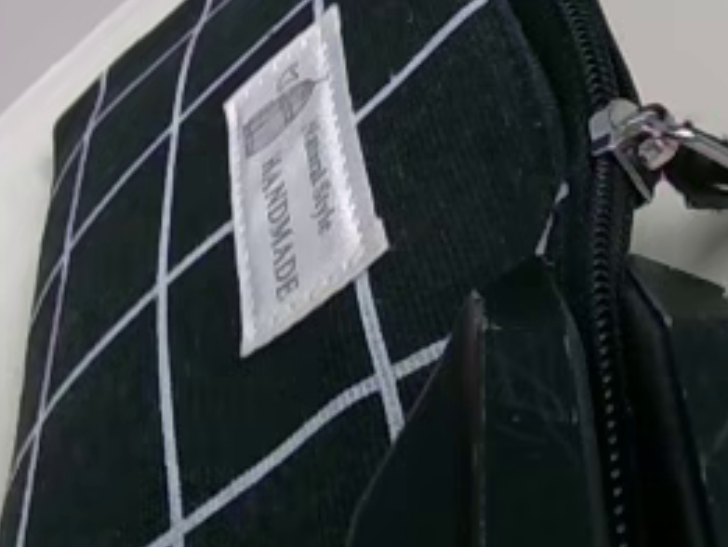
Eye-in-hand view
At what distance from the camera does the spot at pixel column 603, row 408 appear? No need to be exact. It's 8 cm away.
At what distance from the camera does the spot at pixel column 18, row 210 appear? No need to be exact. It's 25 cm away.
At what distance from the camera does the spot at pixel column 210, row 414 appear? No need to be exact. It's 14 cm away.
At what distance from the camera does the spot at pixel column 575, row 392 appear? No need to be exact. It's 7 cm away.
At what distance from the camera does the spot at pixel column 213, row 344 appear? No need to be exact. It's 15 cm away.
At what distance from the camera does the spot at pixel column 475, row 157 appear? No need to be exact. It's 12 cm away.
